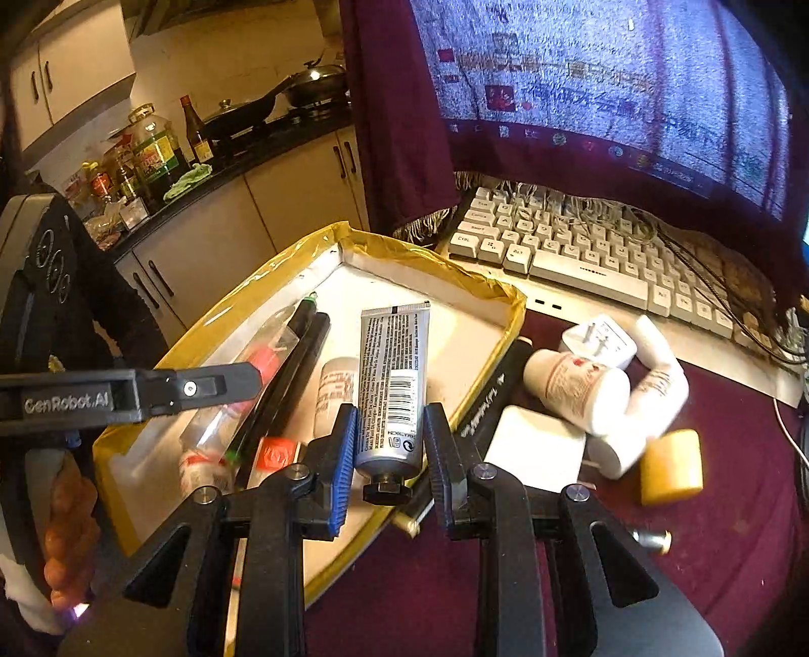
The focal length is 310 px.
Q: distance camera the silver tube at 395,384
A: 12.1cm
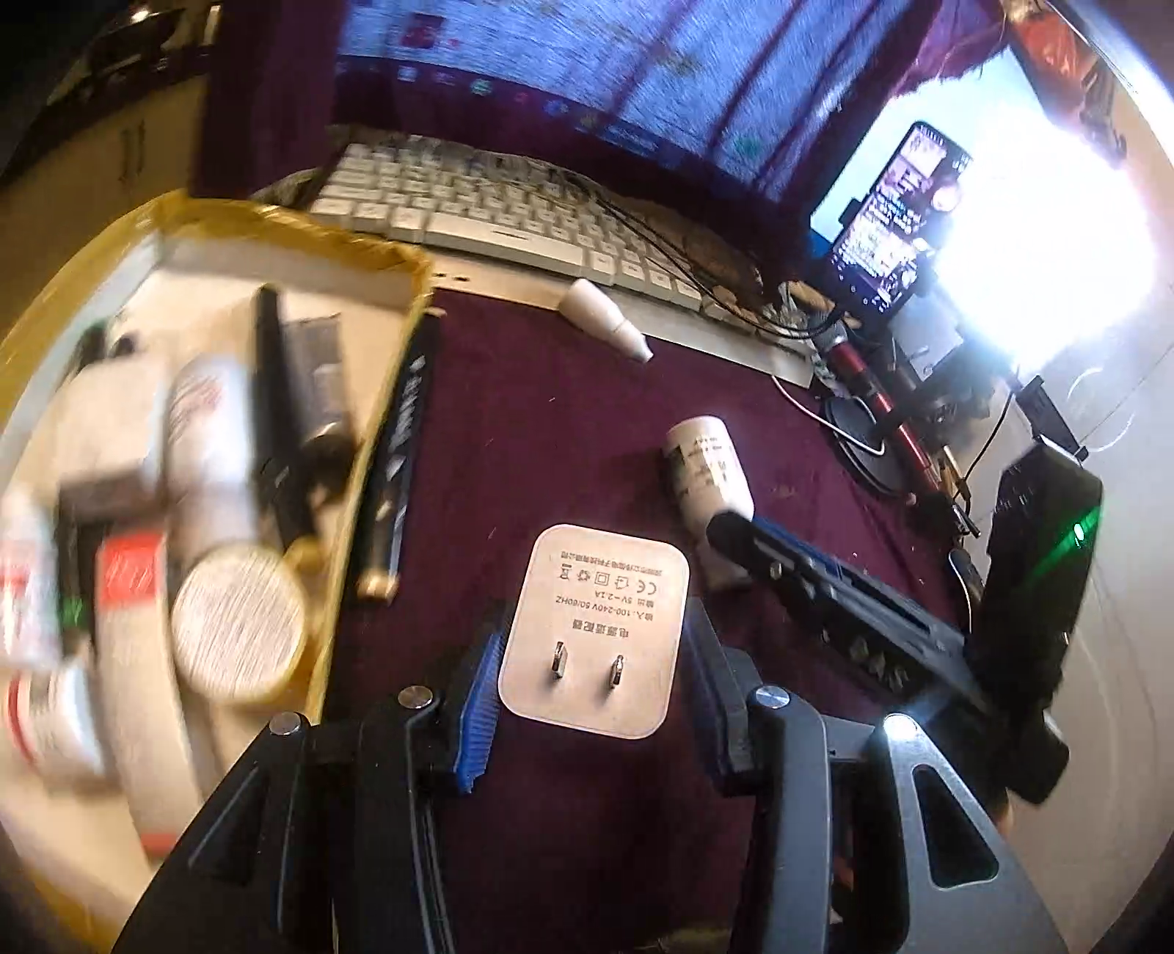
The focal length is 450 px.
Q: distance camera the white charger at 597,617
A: 9.9cm
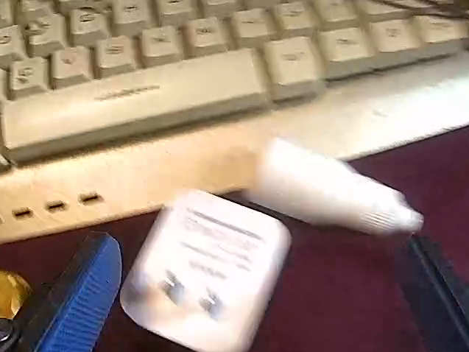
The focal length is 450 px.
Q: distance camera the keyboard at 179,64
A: 17.2cm
